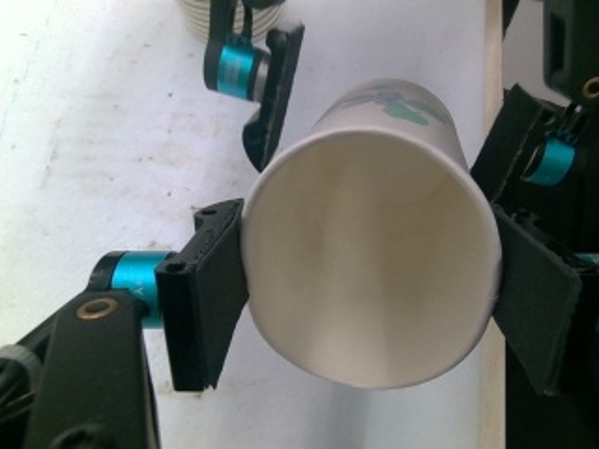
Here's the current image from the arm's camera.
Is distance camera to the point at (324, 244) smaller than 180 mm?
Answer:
yes
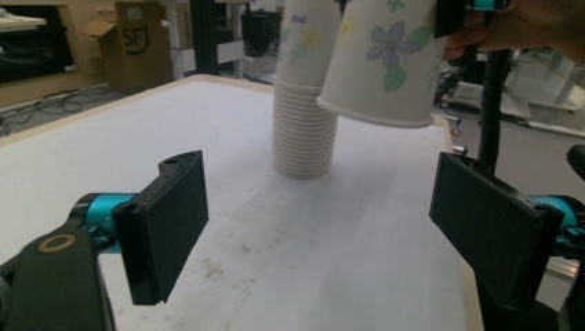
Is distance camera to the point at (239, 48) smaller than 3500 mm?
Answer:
yes
